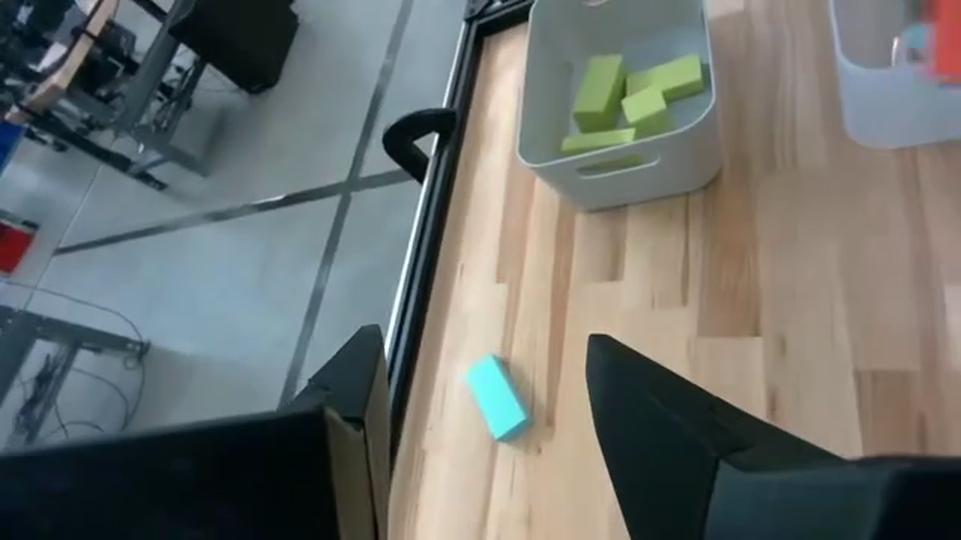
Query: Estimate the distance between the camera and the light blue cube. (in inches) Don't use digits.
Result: Fifteen inches.
